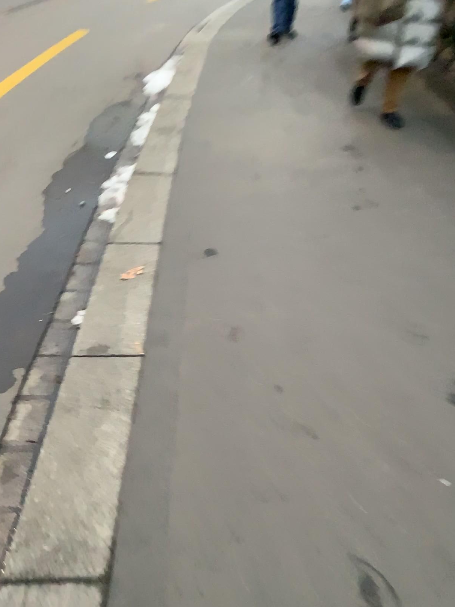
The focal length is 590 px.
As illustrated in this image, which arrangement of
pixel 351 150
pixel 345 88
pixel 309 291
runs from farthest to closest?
pixel 345 88, pixel 351 150, pixel 309 291

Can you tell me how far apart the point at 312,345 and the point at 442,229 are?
44.7 inches

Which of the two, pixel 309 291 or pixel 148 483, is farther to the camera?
pixel 309 291

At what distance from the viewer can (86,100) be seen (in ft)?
16.1

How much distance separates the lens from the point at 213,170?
11.1ft

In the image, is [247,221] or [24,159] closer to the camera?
[247,221]

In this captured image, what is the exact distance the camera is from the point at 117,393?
6.18ft

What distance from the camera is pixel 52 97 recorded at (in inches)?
194

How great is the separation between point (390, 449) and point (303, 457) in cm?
25

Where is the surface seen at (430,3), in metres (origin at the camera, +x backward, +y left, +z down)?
(-3.56, -1.23, -1.81)

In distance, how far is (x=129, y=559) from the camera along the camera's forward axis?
141cm

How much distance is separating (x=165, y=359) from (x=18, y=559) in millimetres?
782

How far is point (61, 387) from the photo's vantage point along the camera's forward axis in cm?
191

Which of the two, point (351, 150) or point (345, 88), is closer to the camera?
point (351, 150)

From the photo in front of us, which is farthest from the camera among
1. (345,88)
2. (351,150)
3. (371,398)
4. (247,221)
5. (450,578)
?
(345,88)

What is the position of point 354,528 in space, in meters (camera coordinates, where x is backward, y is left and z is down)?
(-1.47, -0.31, 0.55)

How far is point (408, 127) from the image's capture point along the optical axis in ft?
13.3

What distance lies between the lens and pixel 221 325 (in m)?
2.17

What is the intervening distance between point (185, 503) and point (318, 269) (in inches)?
50.0

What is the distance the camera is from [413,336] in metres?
2.11

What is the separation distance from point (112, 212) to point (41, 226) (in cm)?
36

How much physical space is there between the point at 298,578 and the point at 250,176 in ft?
7.81

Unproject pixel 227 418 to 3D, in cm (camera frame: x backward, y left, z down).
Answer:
(-178, 0, 34)
